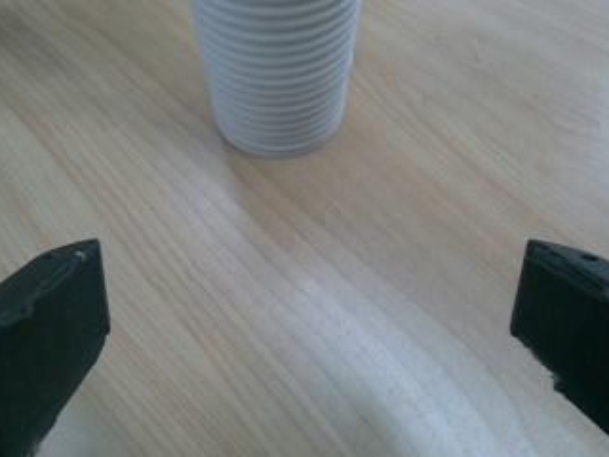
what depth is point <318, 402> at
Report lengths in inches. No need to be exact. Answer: I'd estimate 6 inches.
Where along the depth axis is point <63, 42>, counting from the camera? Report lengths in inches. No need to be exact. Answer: Close to 10 inches.
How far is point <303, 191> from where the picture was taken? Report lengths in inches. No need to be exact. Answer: About 8 inches from the camera.
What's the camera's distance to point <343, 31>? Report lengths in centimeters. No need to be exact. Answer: It's roughly 17 centimeters from the lens.
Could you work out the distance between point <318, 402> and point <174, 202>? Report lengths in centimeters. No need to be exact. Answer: It's about 11 centimeters.
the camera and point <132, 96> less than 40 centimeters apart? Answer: Yes.
